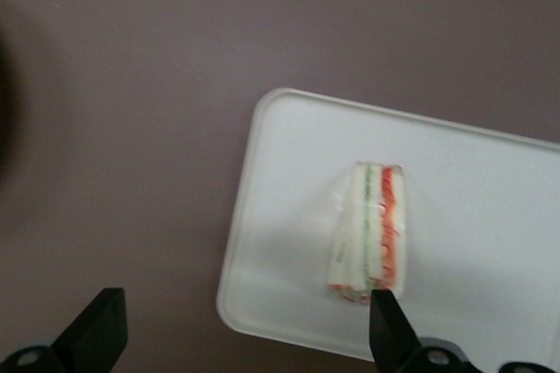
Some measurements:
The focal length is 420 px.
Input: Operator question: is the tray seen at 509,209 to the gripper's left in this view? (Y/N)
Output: N
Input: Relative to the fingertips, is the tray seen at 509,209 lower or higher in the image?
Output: higher
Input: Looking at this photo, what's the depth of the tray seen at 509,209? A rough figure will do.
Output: approx. 17 inches
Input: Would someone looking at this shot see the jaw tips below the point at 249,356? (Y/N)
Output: N
